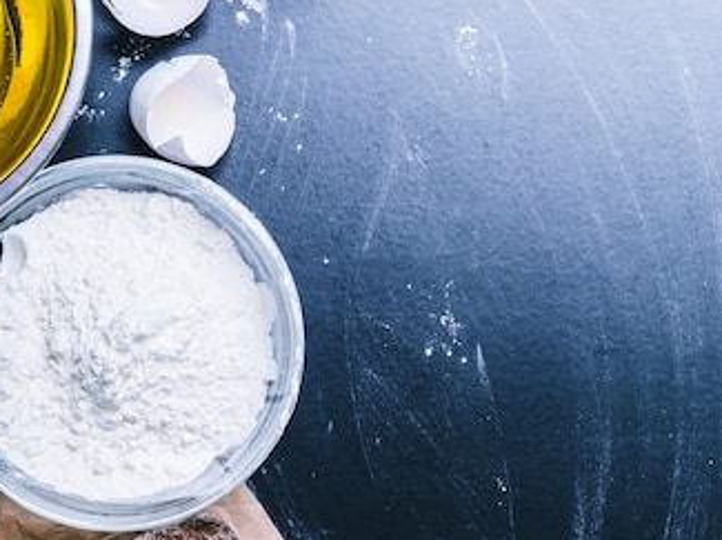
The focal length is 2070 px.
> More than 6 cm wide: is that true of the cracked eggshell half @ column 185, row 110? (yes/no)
No.
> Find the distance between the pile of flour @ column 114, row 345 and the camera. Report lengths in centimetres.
About 81.6 cm.
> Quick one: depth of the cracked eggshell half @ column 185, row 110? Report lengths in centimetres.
About 86.1 cm.
